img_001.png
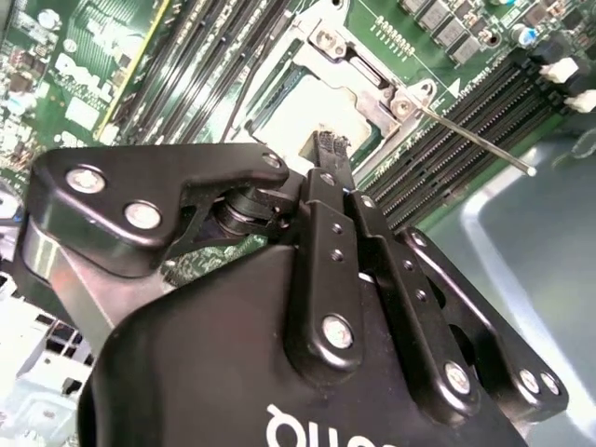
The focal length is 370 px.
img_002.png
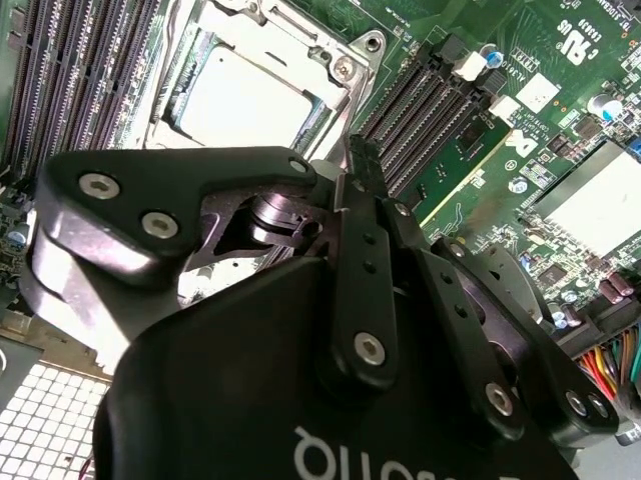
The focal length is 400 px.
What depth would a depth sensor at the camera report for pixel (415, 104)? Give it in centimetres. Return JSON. {"answer_cm": 15.7}
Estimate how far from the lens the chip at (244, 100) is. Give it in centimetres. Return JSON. {"answer_cm": 15.1}
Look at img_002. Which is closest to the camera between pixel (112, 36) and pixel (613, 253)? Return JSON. {"answer": "pixel (112, 36)"}
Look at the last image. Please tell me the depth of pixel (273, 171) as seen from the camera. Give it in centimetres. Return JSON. {"answer_cm": 10.9}
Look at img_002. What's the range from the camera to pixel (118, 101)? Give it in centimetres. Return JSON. {"answer_cm": 15.8}
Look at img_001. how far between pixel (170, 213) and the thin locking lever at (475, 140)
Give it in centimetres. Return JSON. {"answer_cm": 11.1}
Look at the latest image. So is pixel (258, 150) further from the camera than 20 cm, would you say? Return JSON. {"answer": false}
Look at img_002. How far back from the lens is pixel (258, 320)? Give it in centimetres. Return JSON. {"answer_cm": 7.2}
